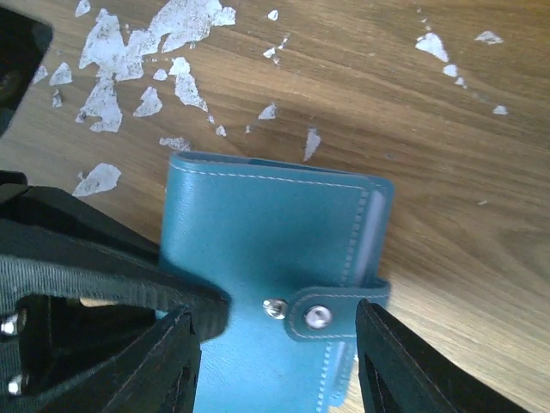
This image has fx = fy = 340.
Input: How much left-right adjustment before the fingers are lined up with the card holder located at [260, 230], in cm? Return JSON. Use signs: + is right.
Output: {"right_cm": -0.6}
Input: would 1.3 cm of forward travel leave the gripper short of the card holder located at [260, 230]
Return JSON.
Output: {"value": true}
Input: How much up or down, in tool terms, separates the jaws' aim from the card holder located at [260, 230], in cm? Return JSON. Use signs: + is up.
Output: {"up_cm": 1.7}
